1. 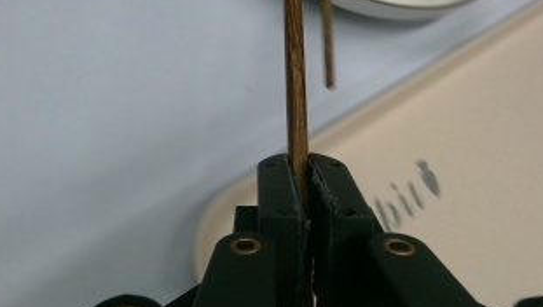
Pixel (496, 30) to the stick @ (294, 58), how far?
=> Approximately 8.6 in.
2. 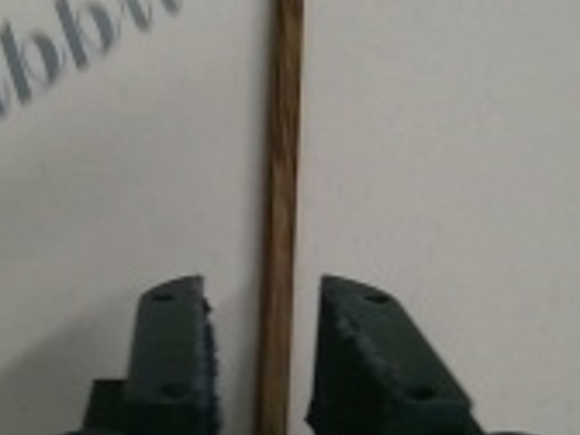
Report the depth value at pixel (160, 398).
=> Approximately 2.8 in.
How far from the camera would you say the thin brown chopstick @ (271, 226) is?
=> Approximately 5.6 in.
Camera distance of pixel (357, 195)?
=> Approximately 5.9 in.
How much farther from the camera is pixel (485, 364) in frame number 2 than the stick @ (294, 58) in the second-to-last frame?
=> 1.4 in.
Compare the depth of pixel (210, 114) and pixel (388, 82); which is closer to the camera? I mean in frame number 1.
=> Pixel (210, 114).
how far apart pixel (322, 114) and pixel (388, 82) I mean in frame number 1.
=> Approximately 2.1 in.
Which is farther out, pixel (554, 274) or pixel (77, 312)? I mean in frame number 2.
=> Pixel (554, 274).
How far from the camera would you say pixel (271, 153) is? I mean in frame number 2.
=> Approximately 5.9 in.
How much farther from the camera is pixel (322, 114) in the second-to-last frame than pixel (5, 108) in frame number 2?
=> 2.8 in.
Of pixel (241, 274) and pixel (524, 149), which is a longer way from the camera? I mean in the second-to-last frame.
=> Pixel (524, 149).
